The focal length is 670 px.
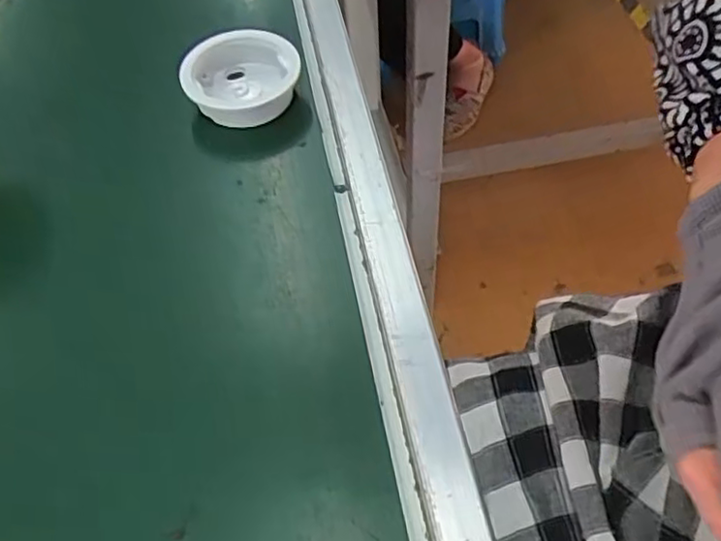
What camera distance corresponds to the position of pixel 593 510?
1.216 ft

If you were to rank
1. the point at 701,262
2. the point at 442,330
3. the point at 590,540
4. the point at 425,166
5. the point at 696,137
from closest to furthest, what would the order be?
the point at 701,262, the point at 696,137, the point at 590,540, the point at 425,166, the point at 442,330

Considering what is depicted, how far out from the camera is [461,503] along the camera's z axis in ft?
0.851

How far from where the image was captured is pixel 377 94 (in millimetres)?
1278

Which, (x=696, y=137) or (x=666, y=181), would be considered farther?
(x=666, y=181)

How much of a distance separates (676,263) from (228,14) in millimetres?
1034

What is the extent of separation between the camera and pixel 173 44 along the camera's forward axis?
0.668 m

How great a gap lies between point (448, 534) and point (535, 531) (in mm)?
188

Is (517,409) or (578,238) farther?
(578,238)

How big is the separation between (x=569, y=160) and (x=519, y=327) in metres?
0.347

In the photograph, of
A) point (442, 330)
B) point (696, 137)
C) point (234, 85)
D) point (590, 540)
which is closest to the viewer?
point (696, 137)

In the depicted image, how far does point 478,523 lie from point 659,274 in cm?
118.4

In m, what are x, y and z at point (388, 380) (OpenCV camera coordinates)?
(0.013, 0.050, 0.306)

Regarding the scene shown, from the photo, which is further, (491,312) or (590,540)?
(491,312)

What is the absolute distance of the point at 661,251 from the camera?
1302mm

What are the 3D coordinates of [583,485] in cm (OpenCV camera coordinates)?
(12.7, 12.2, 37.8)

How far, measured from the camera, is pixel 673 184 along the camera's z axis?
134.9cm

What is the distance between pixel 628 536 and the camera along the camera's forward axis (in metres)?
0.362

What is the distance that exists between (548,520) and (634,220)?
104.2 centimetres

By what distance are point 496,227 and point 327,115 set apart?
91.1 cm

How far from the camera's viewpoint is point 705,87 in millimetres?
274

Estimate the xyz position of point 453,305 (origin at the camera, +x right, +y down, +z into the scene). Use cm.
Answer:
(17.2, 6.6, 123.6)

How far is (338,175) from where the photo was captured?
38.5 centimetres
